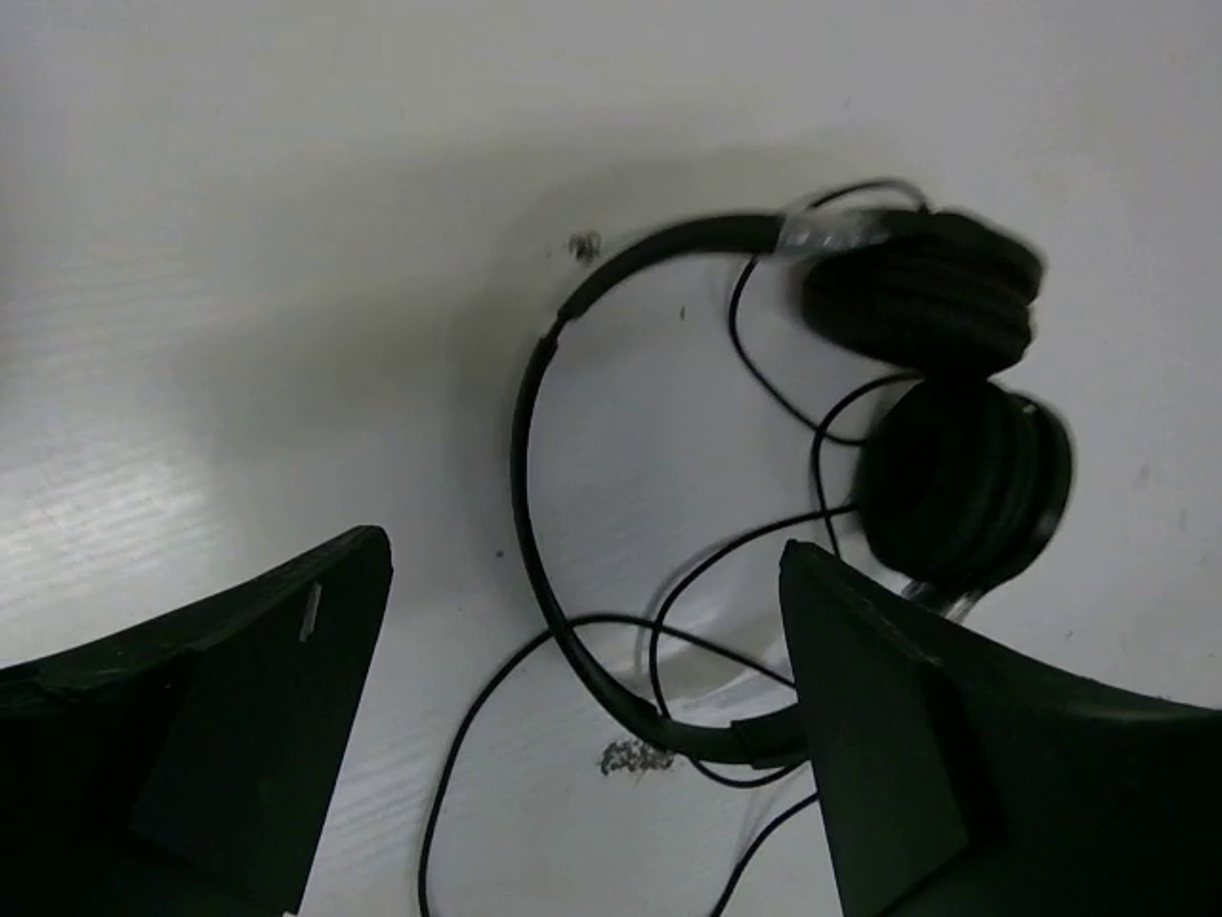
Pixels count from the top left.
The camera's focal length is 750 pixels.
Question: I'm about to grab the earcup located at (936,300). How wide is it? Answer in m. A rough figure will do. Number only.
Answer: 0.06

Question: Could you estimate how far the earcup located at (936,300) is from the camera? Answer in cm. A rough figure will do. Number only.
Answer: 20

